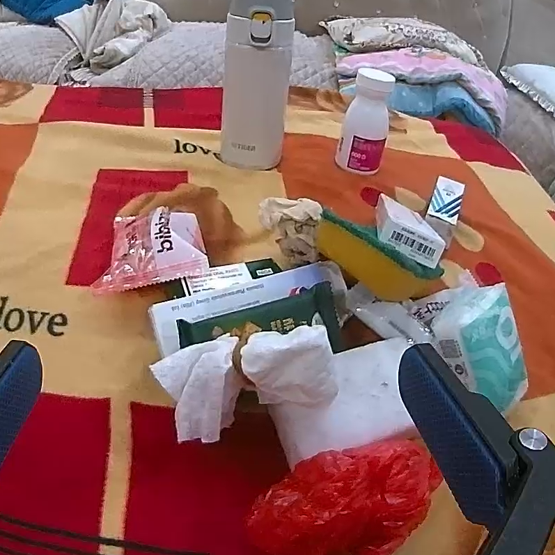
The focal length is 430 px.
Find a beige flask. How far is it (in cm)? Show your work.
Pixel: (255, 83)
Edge pixels: (224, 78), (289, 83)
Apparent size = sqrt((289 - 224)^2 + (83 - 78)^2) = 65 px
Physical size: about 6.0 cm
Depth = focal length * physical size / apparent size = 430 * 6.0 / 65 = 39.7 cm
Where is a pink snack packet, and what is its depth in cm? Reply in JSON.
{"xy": [157, 250], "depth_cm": 26.4}
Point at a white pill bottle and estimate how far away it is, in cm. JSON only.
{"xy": [363, 121], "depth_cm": 40.6}
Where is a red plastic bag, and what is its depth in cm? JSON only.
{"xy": [342, 497], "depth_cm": 14.0}
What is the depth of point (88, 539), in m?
0.157
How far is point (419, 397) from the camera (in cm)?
9.6
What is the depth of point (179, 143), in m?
0.442
